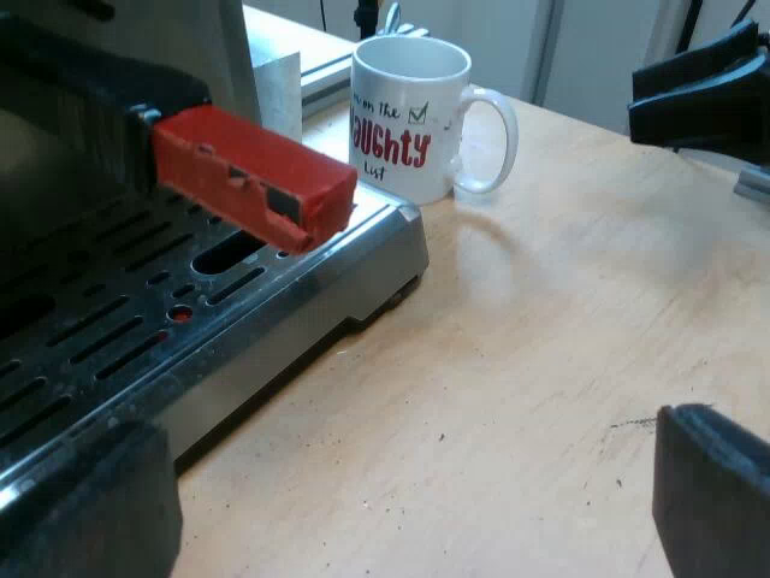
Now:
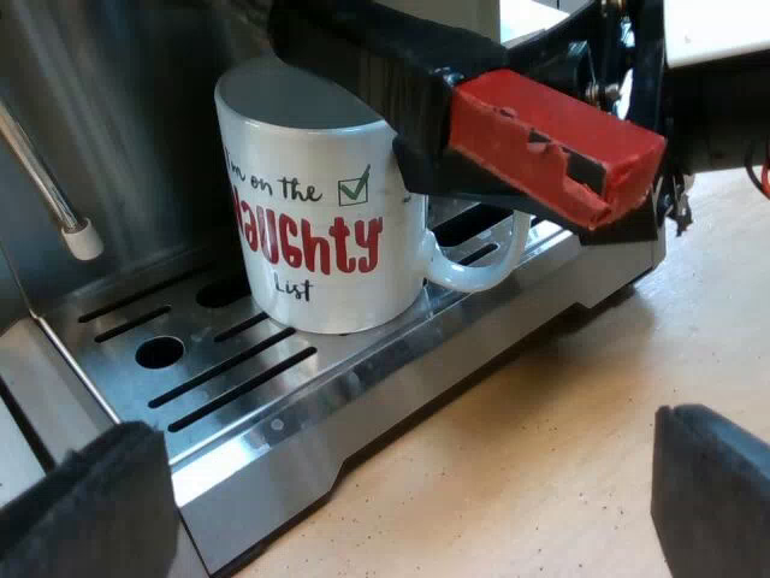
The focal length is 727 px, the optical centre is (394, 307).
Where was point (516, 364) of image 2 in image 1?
[298, 383]
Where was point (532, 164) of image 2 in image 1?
[236, 198]
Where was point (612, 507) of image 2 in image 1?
[395, 508]
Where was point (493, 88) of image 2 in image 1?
[194, 124]
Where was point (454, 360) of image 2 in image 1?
[228, 389]
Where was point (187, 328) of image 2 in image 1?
out of view
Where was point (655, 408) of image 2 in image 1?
[428, 408]
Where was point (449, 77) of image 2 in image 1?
[145, 115]
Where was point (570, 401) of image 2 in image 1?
[351, 412]
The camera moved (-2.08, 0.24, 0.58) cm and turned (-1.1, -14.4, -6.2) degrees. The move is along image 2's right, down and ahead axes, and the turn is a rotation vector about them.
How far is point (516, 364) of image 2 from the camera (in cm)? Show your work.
In image 1: (298, 383)
Lens distortion: small
With the camera's turn undone = (298, 383) rotated by (1.1, 14.4, 6.2) degrees = (474, 368)
Parallax in x = 474 - 516 = -42 px
Pixels from centre = 474 - 394 = 80 px
Depth = (focal length × move right - pixels from centre × move ahead) / parallax = (727 × (-2.08) - 80 × 0.58) / (-42) = (-1512.16 - 46.4) / (-42) = -1558.56 / (-42) = 37.1 cm
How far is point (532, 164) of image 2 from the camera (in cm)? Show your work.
In image 1: (236, 198)
Lens distortion: small
With the camera's turn undone = (236, 198) rotated by (1.1, 14.4, 6.2) degrees = (434, 180)
Parallax in x = 434 - 532 = -98 px
Pixels from centre = 434 - 394 = 40 px
Depth = (focal length × move right - pixels from centre × move ahead) / parallax = (727 × (-2.08) - 40 × 0.58) / (-98) = (-1512.16 - 23.2) / (-98) = -1535.36 / (-98) = 15.7 cm
